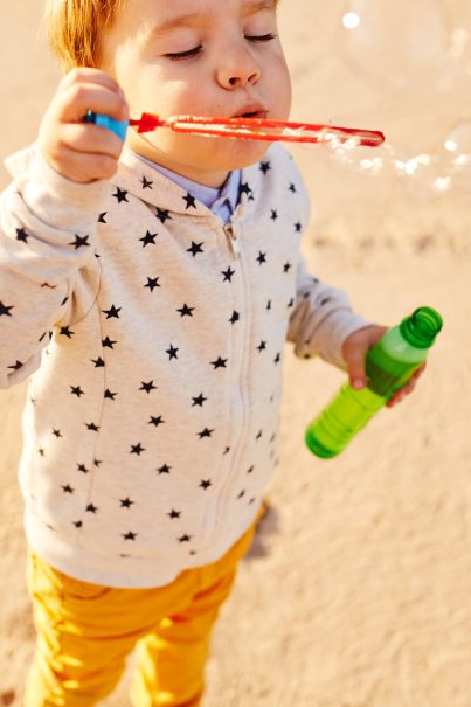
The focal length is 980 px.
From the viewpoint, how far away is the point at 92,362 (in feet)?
3.27

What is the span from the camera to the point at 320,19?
2.88 m

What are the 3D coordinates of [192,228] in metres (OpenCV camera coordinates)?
(-0.04, -0.13, 1.00)

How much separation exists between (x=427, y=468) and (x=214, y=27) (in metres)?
1.22

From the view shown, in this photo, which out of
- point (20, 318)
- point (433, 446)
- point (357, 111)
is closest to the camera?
point (20, 318)

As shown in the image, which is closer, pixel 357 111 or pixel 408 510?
pixel 408 510

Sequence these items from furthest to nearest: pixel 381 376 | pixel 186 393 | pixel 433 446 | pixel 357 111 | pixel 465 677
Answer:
pixel 357 111 → pixel 433 446 → pixel 465 677 → pixel 381 376 → pixel 186 393

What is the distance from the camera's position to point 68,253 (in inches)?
32.9

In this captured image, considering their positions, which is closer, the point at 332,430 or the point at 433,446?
the point at 332,430

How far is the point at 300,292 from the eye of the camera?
128 centimetres

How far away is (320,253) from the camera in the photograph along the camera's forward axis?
2.29 meters

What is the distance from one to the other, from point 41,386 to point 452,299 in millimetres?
1388

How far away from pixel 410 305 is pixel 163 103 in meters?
1.37

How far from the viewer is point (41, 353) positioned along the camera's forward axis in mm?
948

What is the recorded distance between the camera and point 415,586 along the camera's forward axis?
70.1 inches

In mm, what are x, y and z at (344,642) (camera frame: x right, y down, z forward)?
(189, 501, 1699)

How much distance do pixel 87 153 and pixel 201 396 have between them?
339 mm

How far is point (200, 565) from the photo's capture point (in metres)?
1.21

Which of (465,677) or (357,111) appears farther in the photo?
(357,111)

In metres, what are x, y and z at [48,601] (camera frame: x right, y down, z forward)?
(-0.23, 0.31, 1.21)

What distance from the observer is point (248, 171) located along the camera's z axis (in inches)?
43.7

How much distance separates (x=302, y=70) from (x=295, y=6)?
32 cm

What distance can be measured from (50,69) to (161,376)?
73.2 inches
